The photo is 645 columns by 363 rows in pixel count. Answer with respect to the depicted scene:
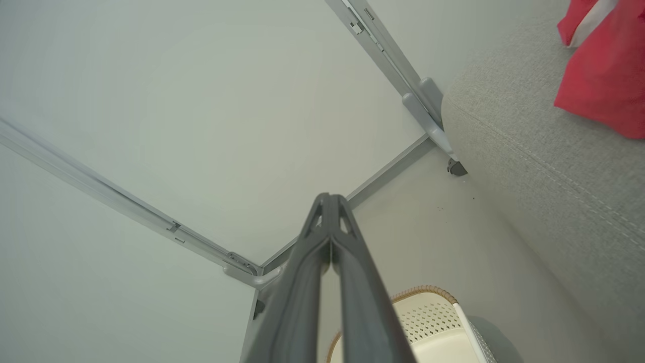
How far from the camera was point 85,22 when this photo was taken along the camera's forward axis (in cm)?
63.6

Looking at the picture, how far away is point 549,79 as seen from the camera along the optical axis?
10.03 inches

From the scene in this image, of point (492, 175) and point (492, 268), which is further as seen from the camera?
point (492, 268)

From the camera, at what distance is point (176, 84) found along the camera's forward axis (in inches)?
28.92

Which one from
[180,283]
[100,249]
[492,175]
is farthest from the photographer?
[180,283]

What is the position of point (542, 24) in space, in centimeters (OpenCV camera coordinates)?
(28.8, -20.4, 30.5)

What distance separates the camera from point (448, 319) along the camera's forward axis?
1.504 ft

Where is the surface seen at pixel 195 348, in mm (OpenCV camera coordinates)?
(-381, 507, 725)

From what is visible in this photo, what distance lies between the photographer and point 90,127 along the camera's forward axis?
2.574 feet

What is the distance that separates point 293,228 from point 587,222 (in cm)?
92.9

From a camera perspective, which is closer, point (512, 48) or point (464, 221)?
point (512, 48)

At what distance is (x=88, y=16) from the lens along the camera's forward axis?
2.067 ft

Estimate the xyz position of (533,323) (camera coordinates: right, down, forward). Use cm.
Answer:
(36.4, 24.7, 40.5)

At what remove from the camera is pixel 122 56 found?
0.69 meters

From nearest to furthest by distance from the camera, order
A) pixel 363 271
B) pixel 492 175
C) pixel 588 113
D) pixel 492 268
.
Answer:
1. pixel 363 271
2. pixel 588 113
3. pixel 492 175
4. pixel 492 268

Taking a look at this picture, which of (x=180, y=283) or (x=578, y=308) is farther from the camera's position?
(x=180, y=283)

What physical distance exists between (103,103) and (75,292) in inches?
21.76

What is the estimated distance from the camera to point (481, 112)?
332 mm

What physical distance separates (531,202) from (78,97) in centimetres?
113.0

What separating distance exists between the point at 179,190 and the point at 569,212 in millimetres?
1043

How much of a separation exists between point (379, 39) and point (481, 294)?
68.4 cm

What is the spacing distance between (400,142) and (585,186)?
678 mm

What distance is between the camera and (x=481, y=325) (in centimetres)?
46.2
